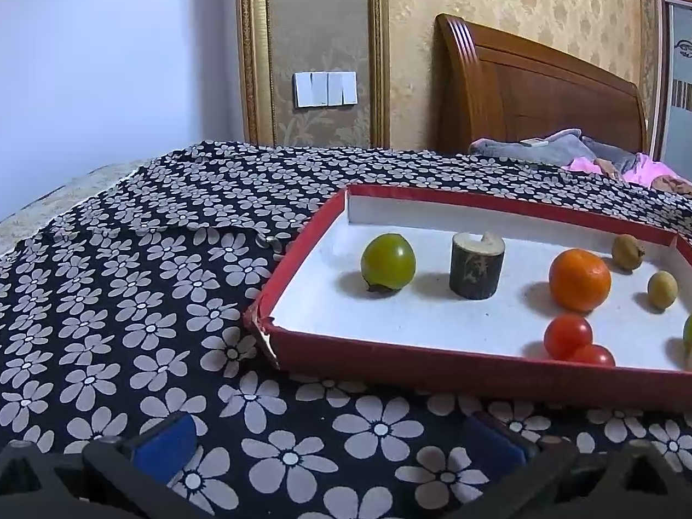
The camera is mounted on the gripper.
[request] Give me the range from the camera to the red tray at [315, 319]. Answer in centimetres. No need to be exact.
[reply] 24 centimetres
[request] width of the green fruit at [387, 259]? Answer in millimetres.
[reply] 35 millimetres
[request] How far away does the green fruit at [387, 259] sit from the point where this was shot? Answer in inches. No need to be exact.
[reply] 10 inches
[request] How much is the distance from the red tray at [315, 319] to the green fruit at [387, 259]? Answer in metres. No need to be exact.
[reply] 0.06 metres
